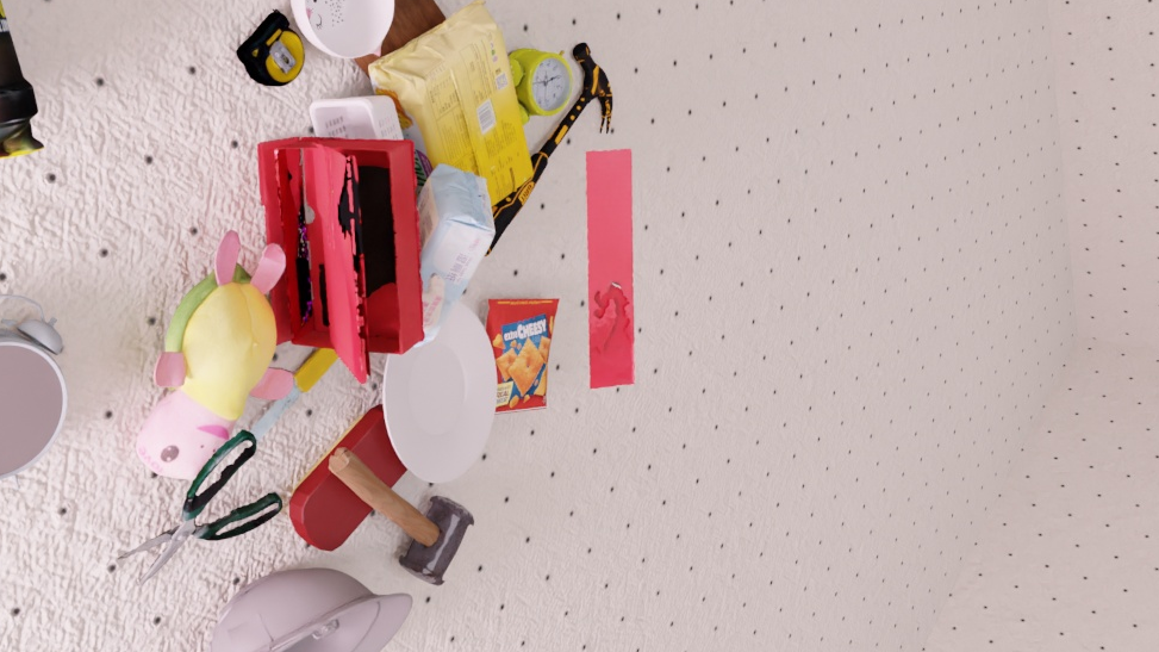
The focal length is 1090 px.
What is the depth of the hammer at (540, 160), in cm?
135.3
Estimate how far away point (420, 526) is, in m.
1.17
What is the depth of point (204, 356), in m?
0.98
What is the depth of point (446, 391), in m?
1.24
